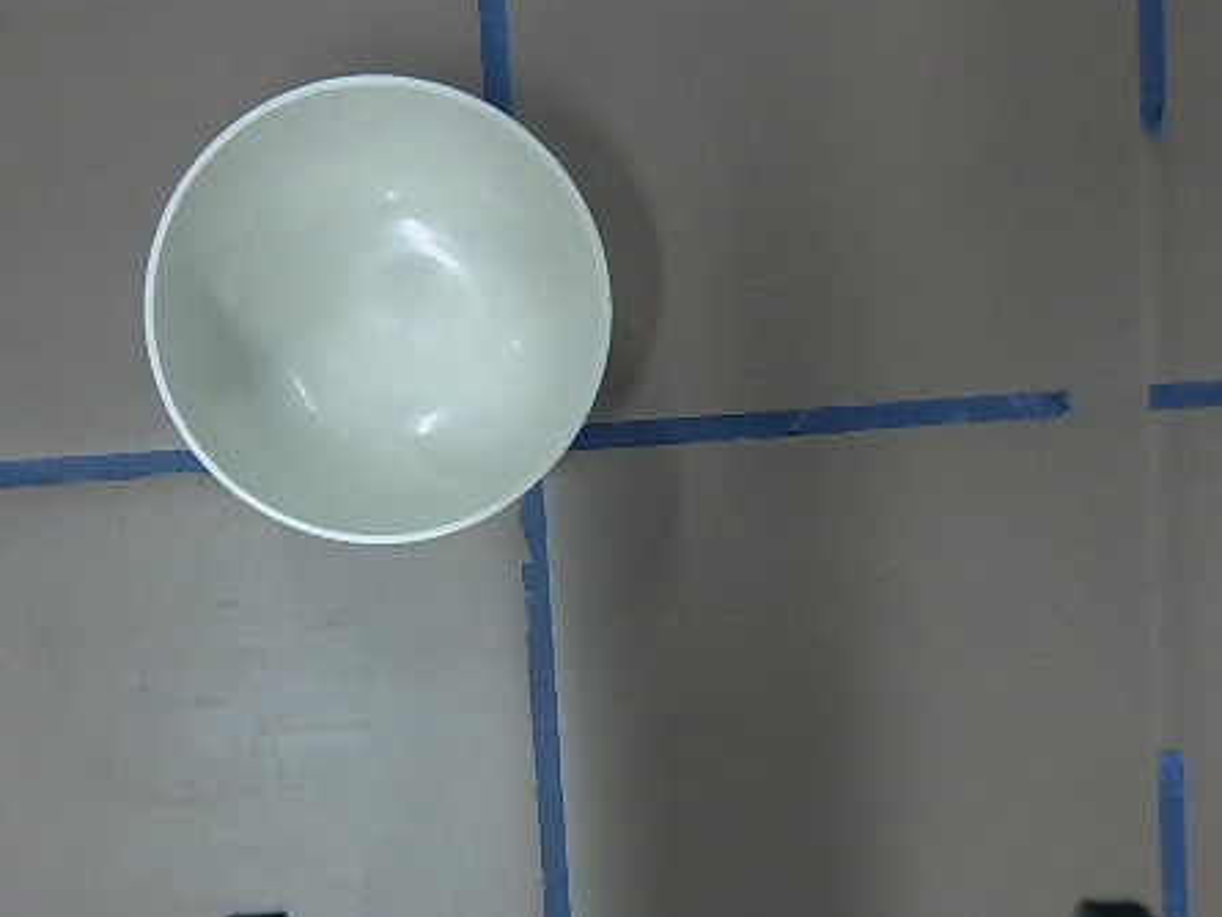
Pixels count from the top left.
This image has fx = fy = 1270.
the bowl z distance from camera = 47 cm
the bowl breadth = 15 cm
